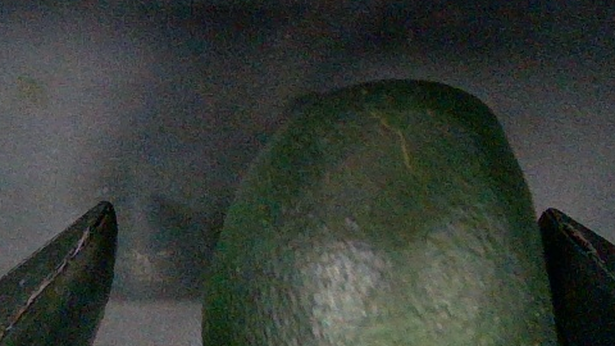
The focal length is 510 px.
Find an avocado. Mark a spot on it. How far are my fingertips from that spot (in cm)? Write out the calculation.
Where the fingertips would meet: at (323, 224), depth ≈ 10.0 cm
Avocado: at (378, 280), depth ≈ 6.3 cm
Ahead = object depth - fingertip depth = 6.3 - 10.0 = -3.7 cm
Right of the fingertips ≈ 0.4 cm
Down from the fingertips ≈ -0.1 cm
Straight-line distance = √(ahead² + right² + down²) = √((-3.7)² + 0.4² + (-0.1)²) = 3.7 cm
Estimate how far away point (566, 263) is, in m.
0.090
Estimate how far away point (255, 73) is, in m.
0.109
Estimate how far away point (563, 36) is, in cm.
10.8
